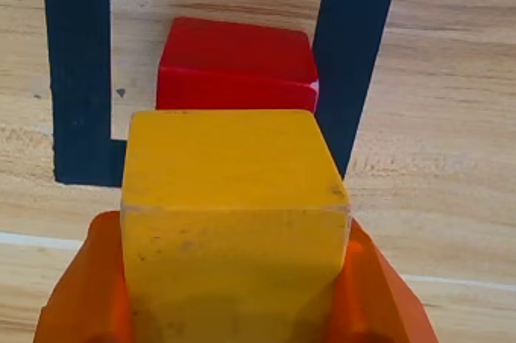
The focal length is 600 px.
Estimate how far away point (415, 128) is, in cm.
19.4
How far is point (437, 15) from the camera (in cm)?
17.3
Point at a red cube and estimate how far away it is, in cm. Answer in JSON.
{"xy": [235, 64], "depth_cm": 15.1}
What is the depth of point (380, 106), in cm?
19.1
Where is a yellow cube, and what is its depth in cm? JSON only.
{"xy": [232, 223], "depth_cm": 11.0}
